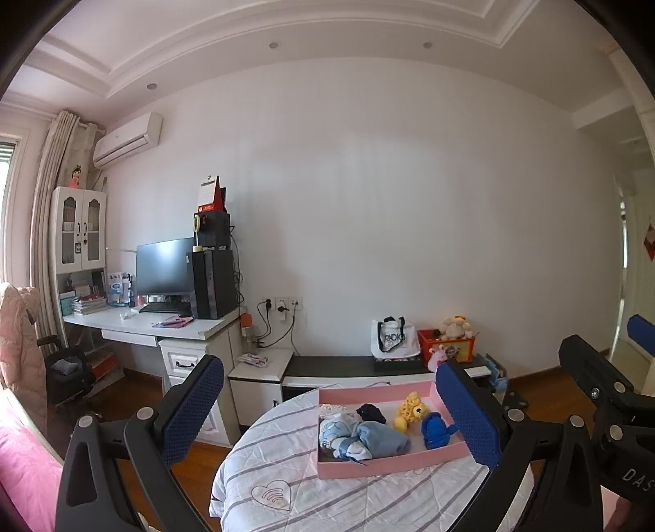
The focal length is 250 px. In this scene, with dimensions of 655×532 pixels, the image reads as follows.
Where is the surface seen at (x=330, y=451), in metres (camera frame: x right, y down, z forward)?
(0.019, 0.284, 0.407)

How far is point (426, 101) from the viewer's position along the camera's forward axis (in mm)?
1245

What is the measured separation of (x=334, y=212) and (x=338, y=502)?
137.0 cm

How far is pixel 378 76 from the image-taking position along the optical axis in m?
1.228

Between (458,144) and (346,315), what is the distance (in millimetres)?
1343

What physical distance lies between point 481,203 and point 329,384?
1.438m

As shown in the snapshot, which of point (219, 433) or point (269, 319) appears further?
point (269, 319)

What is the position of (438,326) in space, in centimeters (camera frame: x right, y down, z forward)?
(75.0, 20.6, 152.6)

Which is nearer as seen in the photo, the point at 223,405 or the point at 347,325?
the point at 223,405

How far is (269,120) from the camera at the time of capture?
52.34 inches

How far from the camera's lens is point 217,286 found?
4.132 feet

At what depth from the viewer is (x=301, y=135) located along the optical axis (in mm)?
1341

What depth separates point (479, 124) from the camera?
124.1 cm

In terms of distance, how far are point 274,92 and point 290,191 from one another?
742 millimetres

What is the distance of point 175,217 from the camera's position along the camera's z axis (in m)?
1.478

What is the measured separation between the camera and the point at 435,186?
1361 mm
